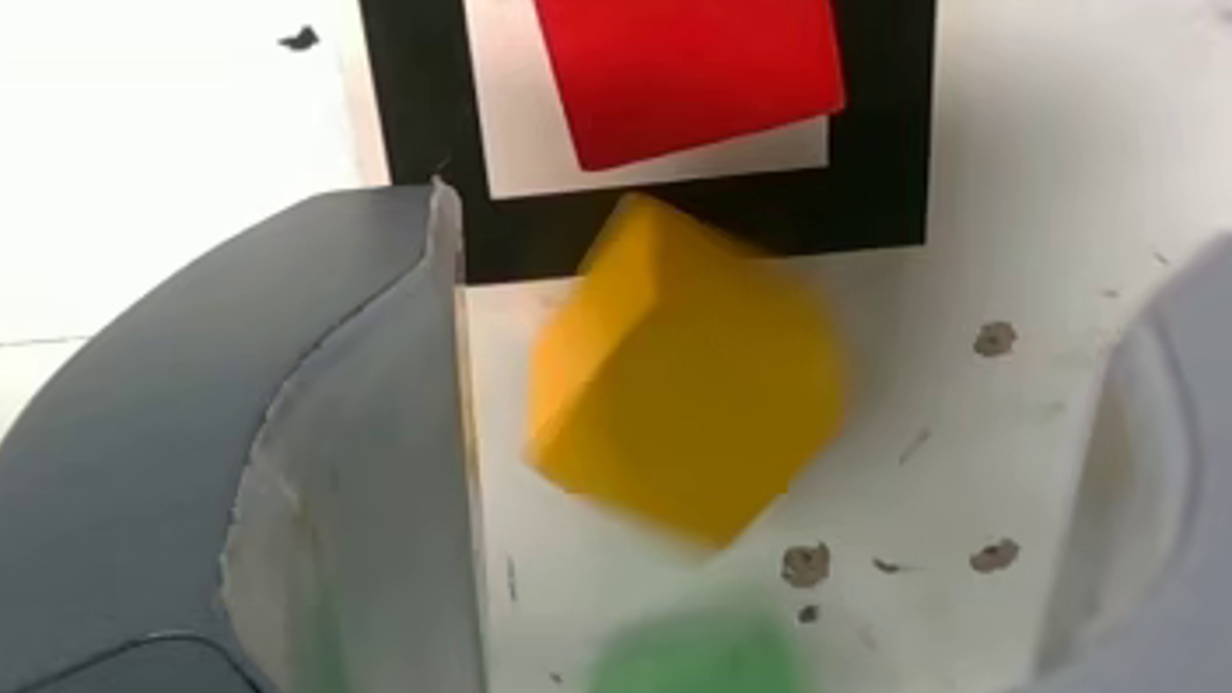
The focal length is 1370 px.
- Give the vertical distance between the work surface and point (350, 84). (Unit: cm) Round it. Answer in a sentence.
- Measured up from the work surface, point (350, 84) is at 0 centimeters.
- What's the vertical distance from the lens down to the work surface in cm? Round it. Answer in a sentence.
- The lens's height over the work surface is 23 centimeters.
